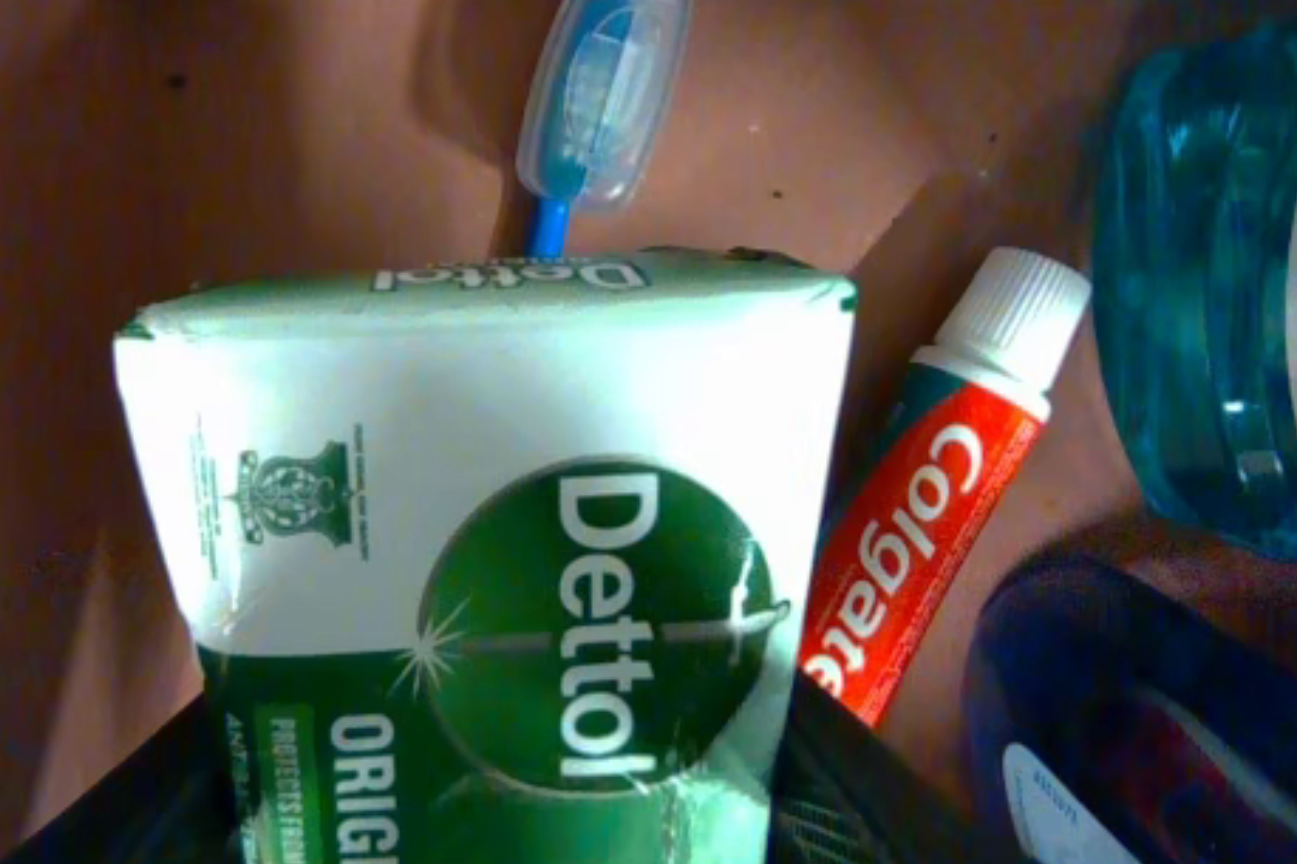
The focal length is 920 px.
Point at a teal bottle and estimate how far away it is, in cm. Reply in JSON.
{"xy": [1258, 256], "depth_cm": 12.0}
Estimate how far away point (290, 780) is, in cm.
6.9
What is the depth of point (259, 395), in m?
0.061
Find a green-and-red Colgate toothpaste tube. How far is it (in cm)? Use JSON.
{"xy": [967, 417], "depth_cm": 13.9}
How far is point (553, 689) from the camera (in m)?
0.068
